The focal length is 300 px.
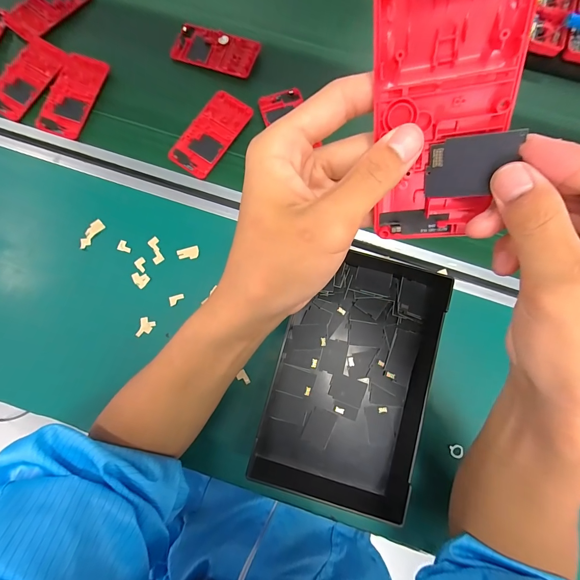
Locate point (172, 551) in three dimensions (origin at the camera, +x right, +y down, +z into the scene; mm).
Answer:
(-137, 304, 353)

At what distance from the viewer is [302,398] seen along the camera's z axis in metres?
0.35

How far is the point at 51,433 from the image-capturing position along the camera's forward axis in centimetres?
23.8

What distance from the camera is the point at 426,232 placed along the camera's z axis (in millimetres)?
185

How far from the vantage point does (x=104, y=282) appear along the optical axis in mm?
760

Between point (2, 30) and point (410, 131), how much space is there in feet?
2.12

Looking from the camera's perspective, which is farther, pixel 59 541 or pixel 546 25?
pixel 546 25

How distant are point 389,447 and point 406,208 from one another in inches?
11.31

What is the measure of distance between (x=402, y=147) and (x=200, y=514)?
449mm

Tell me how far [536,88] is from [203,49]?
19.46 inches

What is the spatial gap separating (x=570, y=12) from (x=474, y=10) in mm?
532

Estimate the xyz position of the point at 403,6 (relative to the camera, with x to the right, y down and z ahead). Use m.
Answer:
(0.049, -0.123, 0.132)

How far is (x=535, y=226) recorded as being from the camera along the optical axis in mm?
134

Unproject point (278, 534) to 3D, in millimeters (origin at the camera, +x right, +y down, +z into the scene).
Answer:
(-14, 291, 360)

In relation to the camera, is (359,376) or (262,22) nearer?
(359,376)

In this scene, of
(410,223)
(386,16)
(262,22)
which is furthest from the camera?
(262,22)

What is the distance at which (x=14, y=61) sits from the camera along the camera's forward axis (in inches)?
17.29

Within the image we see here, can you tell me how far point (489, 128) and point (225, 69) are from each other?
42.2 cm

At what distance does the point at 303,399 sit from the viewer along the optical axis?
35.2 centimetres

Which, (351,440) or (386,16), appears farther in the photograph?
(351,440)

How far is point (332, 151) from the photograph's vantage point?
17.2cm

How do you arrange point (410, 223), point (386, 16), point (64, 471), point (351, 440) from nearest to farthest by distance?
1. point (386, 16)
2. point (410, 223)
3. point (64, 471)
4. point (351, 440)

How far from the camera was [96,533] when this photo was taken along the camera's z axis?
8.09 inches
